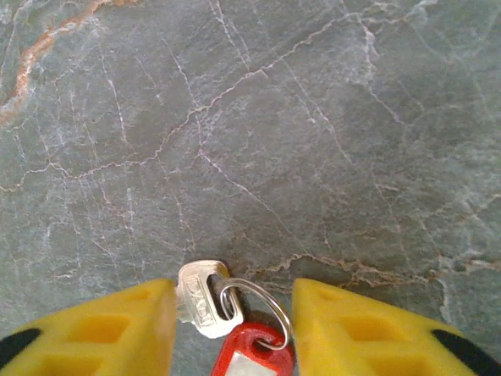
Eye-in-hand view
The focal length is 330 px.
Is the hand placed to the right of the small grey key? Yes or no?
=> Yes
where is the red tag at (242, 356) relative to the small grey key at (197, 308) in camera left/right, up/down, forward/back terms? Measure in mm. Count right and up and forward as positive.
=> 15, -13, -6
